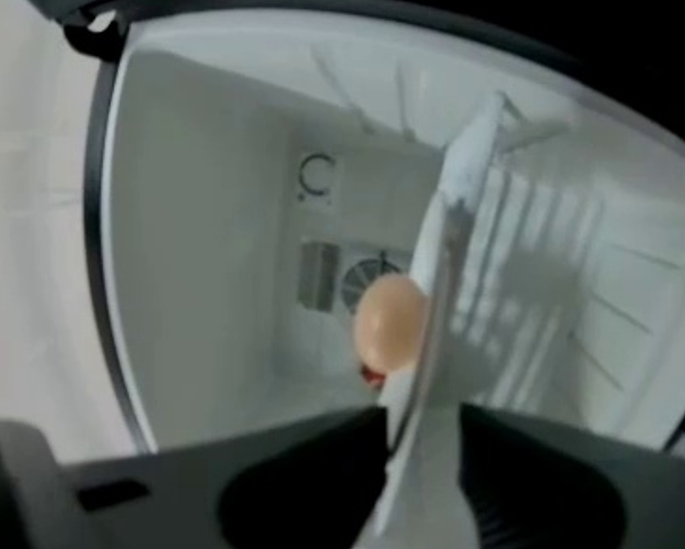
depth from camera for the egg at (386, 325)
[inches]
About 5.7 inches from the camera.

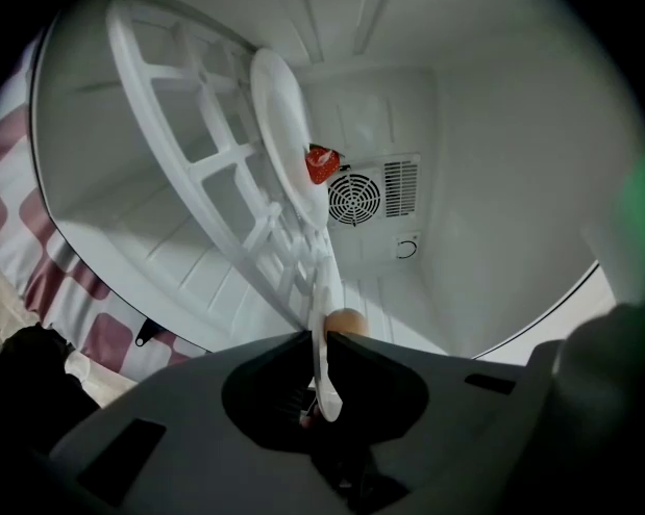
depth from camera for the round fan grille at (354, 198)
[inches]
About 8.4 inches from the camera.

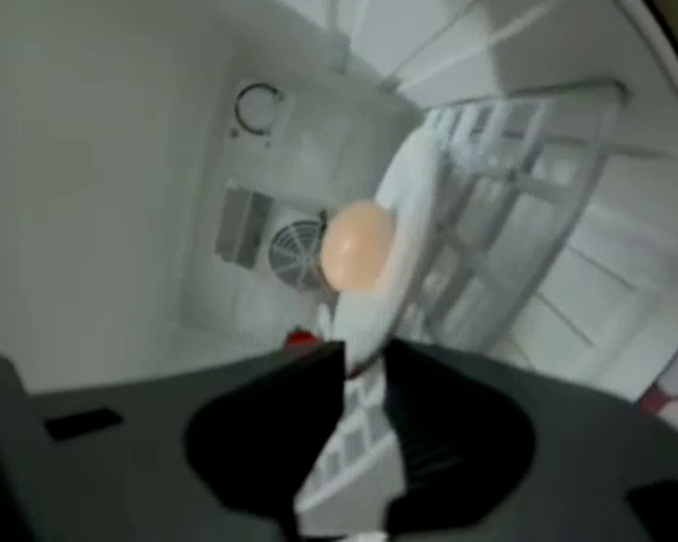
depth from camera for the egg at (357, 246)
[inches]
About 5.4 inches from the camera.

